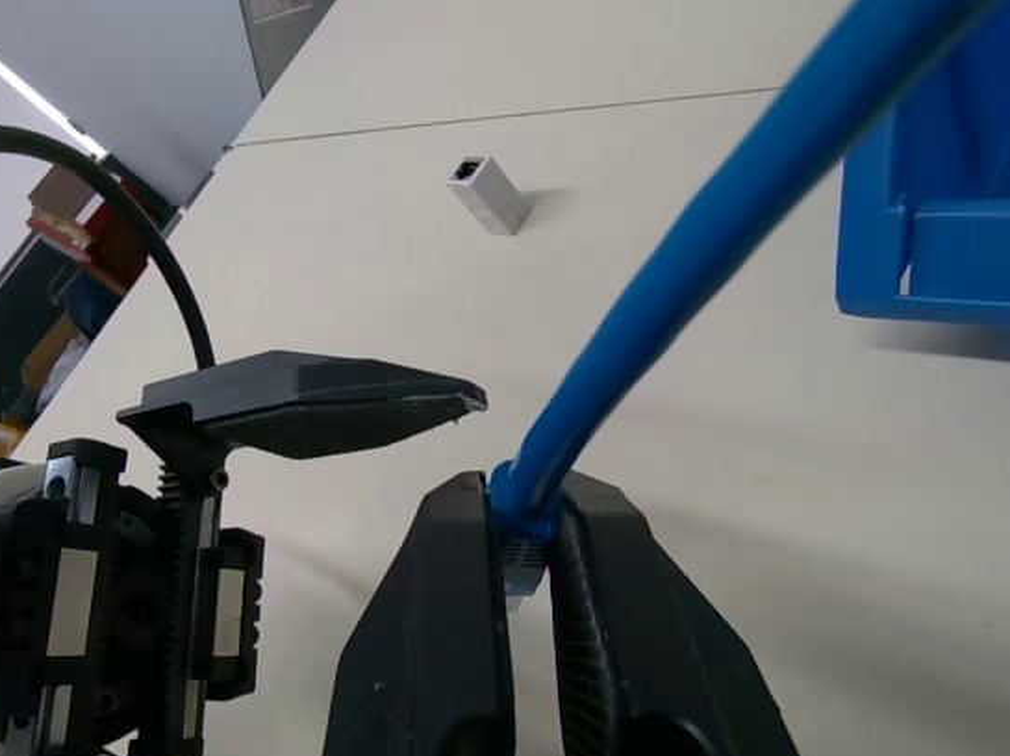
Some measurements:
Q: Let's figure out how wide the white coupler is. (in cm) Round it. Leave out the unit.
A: 2
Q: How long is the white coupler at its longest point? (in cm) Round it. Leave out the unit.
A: 4
